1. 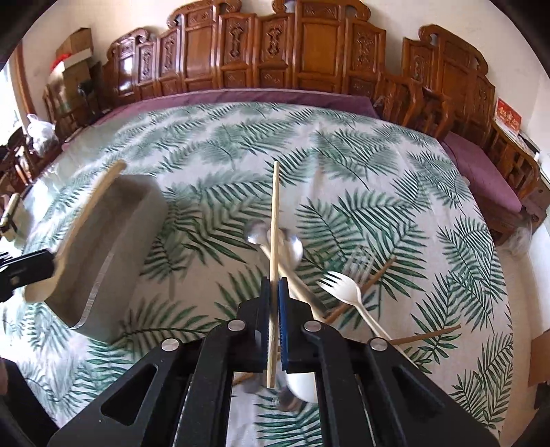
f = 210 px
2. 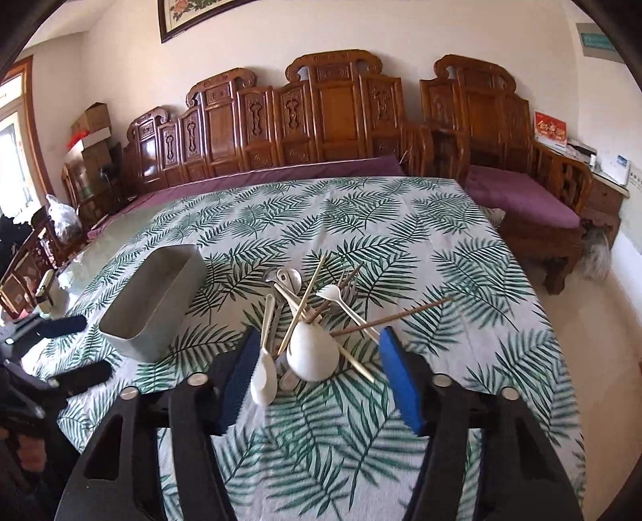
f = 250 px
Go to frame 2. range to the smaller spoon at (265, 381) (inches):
8.9
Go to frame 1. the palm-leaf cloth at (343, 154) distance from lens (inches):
13.4
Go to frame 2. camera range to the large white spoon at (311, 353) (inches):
9.3
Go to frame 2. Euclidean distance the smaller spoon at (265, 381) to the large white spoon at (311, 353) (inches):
2.2
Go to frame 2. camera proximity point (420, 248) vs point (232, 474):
point (232, 474)
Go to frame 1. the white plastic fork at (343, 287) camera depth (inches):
7.1
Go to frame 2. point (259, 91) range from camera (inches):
43.6
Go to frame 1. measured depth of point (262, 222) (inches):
9.8
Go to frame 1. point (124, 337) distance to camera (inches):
6.3
